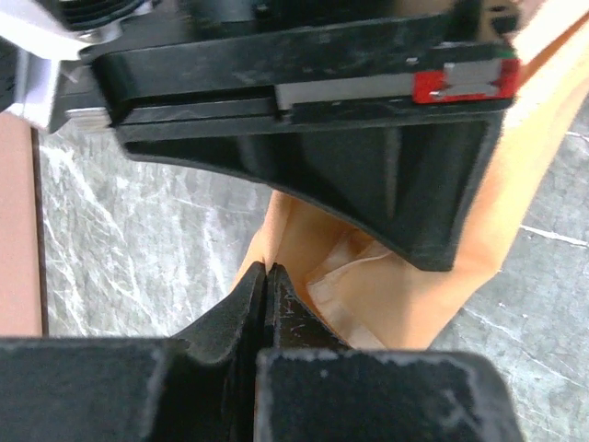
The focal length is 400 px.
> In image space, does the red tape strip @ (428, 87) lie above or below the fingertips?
Above
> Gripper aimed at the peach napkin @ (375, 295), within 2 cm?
No
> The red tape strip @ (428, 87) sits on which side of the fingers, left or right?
right
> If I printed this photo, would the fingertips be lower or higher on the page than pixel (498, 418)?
Higher
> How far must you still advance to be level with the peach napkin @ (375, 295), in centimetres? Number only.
0.5
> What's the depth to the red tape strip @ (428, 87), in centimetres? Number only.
8.0
